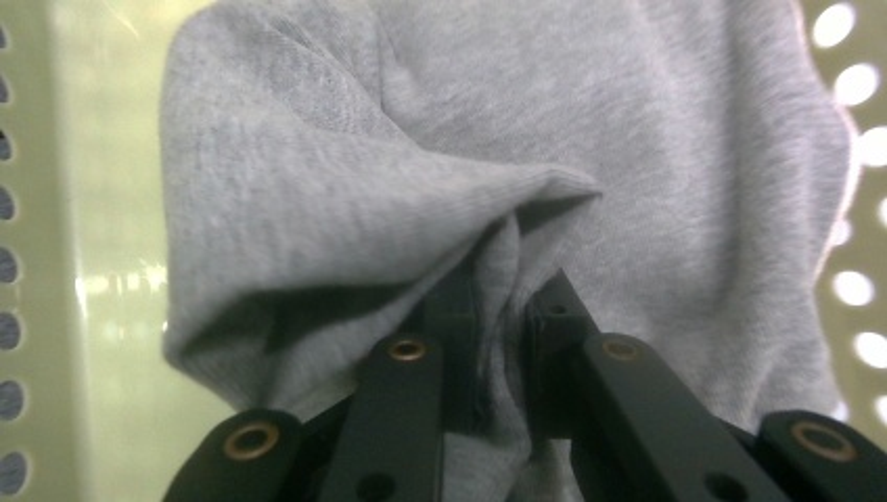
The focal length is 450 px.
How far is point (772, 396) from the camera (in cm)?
8.2
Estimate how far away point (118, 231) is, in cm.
12.7
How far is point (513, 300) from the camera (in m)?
0.087
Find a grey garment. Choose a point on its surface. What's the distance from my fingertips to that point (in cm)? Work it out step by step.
Where the fingertips would meet: at (485, 277), depth ≈ 11.2 cm
Grey garment: at (601, 139), depth ≈ 8.7 cm
Ahead = object depth − fingertip depth = 8.7 − 11.2 = -2.5 cm
Right of the fingertips ≈ 2.0 cm
Down from the fingertips ≈ -2.8 cm
Distance = √(ahead² + right² + down²) = √((-2.5)² + 2.0² + (-2.8)²) = 4.3 cm
